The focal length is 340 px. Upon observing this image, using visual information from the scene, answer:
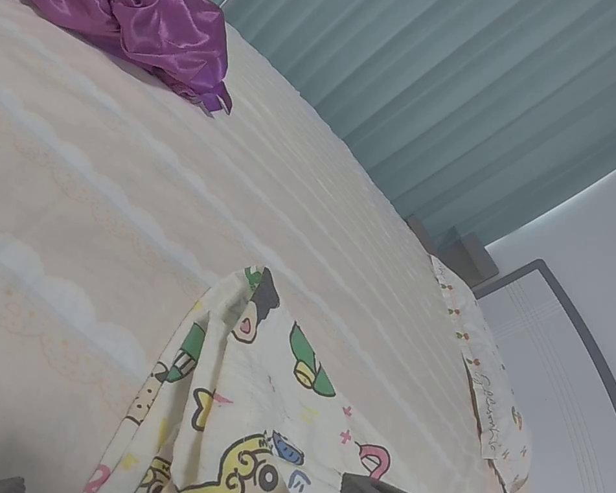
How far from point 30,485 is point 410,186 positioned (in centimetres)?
177.0

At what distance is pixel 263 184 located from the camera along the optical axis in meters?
0.352

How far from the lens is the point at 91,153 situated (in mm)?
168

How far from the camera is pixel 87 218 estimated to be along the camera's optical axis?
14.0cm

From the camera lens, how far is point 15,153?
123 mm

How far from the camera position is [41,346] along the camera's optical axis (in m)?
0.088

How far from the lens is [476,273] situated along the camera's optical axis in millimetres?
1632

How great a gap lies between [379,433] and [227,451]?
219mm

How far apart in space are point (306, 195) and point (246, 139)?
10.7 centimetres

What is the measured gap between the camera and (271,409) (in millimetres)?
131

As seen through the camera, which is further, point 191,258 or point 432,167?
point 432,167

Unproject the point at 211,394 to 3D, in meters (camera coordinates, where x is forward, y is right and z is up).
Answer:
(0.112, -0.033, -0.054)

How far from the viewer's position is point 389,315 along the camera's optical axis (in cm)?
47.5

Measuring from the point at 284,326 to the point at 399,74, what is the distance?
4.930 feet

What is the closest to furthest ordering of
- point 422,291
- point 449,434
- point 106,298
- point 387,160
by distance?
point 106,298 → point 449,434 → point 422,291 → point 387,160

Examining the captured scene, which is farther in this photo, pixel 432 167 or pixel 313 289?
pixel 432 167

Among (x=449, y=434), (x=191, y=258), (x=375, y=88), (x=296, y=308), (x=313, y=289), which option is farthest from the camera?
(x=375, y=88)

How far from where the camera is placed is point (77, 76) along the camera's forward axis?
0.203 m

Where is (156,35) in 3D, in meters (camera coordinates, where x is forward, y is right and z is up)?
(0.267, -0.119, 0.199)

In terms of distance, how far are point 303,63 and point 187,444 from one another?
1522mm

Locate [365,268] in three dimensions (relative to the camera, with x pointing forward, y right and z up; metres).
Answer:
(0.496, 0.082, -0.029)

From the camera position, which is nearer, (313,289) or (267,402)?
(267,402)

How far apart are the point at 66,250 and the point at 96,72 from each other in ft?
0.618
